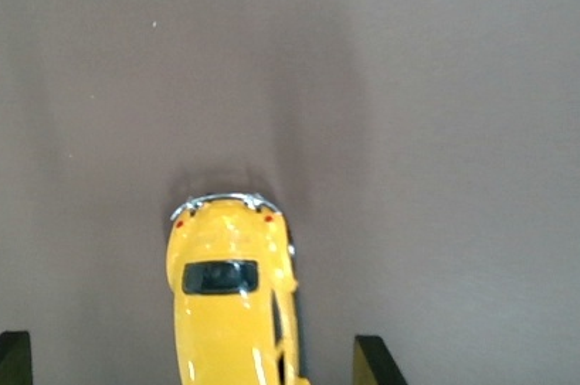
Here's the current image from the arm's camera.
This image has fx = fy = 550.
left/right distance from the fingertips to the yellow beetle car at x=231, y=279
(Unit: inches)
Around 0.4 in to the right.
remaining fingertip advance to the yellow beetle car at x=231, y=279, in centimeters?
That'd be 1.7 cm.
